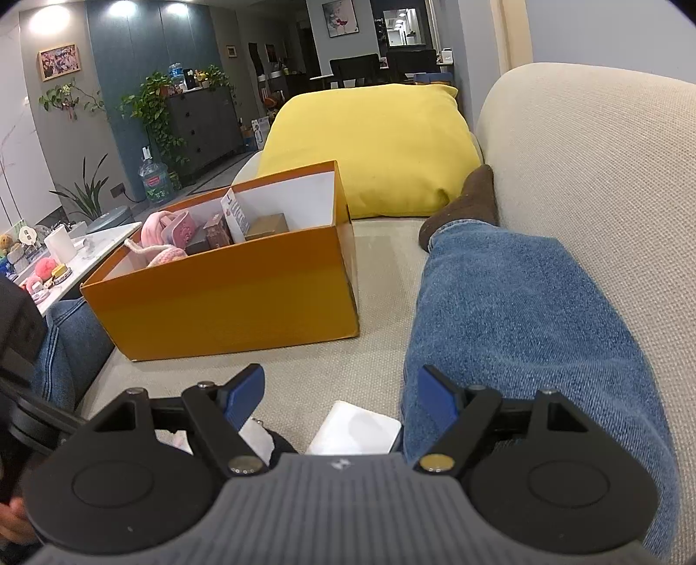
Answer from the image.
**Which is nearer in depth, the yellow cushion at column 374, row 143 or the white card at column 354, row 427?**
The white card

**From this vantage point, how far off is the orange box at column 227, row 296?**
~27.8 centimeters

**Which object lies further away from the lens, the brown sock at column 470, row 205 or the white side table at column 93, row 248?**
The white side table

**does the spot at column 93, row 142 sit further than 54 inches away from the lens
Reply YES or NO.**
YES

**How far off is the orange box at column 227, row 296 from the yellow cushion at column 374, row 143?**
~38.1 centimeters

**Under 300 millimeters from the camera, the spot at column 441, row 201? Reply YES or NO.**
NO

